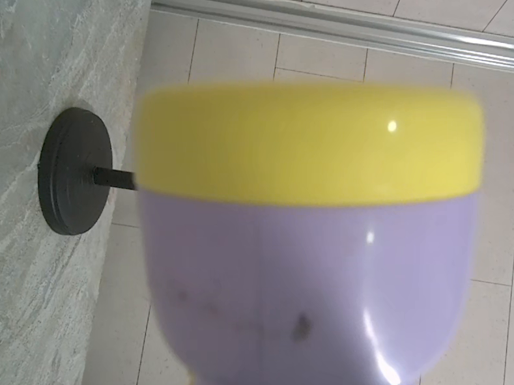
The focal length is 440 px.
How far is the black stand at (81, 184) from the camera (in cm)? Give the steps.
Physical size ~ 10.1 cm
Edges: (49, 125), (99, 217)
Size in the image = sqrt((99 - 49)**2 + (217 - 125)**2) = 105 px
Depth = focal length * physical size / size in the image = 440 * 10.1 / 105 = 42.3 cm
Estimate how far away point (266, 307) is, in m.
0.059
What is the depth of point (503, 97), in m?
0.640
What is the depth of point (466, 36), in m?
0.622
